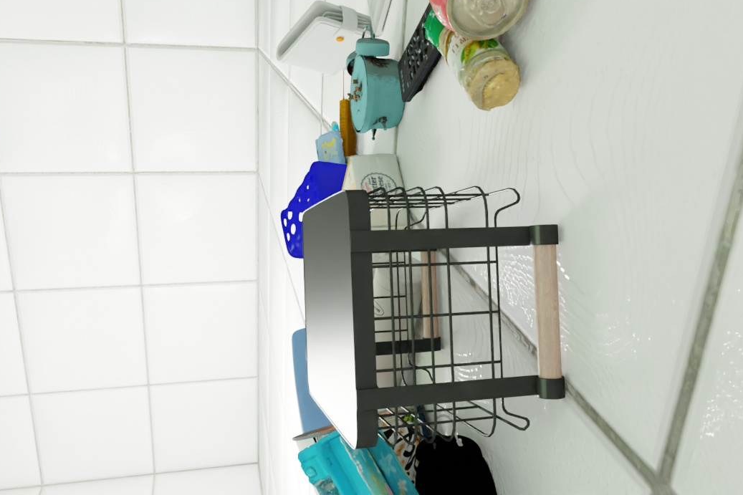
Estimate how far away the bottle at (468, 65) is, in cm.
48.3
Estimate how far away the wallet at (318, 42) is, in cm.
85.9
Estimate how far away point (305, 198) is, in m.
0.85
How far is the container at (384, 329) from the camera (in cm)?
50.5
